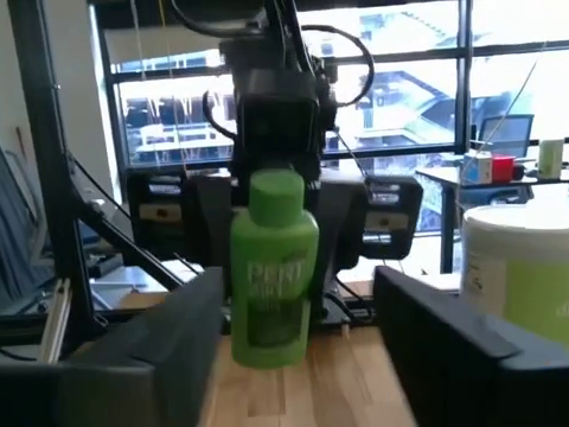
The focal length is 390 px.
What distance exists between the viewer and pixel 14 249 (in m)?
2.498

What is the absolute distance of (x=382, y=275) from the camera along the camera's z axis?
101mm

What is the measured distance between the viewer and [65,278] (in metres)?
0.561

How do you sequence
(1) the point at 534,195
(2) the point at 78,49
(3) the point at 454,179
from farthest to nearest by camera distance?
(1) the point at 534,195 > (2) the point at 78,49 > (3) the point at 454,179

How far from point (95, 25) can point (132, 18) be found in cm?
28.8

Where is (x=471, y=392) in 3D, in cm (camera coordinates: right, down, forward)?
(3.1, 3.0, 6.5)

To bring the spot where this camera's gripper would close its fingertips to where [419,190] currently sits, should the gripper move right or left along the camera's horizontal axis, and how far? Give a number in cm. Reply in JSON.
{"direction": "right", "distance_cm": 7.8}

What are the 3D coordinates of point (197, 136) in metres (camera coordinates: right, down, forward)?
(-0.768, -0.671, 3.327)

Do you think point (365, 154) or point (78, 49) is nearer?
point (78, 49)

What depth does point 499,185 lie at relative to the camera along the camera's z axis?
7.112ft

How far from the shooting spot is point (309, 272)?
16.8 cm

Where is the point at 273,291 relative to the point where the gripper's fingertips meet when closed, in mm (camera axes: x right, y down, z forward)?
(-11, 15, 53)

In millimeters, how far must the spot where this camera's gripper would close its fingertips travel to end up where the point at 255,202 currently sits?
52

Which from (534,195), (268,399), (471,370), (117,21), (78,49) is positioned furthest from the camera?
(534,195)

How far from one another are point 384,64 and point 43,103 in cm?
335.6

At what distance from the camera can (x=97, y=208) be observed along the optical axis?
21.76 inches

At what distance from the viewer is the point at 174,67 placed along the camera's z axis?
309.1 centimetres

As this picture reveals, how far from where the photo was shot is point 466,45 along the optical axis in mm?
3368

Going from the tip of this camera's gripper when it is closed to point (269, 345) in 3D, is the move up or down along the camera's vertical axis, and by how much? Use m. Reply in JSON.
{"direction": "down", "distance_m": 0.042}

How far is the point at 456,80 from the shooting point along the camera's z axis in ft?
11.358

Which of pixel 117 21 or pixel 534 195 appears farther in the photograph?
pixel 534 195

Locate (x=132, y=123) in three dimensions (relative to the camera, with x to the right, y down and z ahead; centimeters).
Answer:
(-132.5, -77.7, 325.5)

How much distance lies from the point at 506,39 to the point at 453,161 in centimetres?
124.9

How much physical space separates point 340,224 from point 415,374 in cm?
13.1

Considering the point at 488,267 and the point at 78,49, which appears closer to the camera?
the point at 488,267

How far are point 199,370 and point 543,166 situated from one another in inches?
100.73

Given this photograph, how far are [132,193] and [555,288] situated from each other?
1.154ft
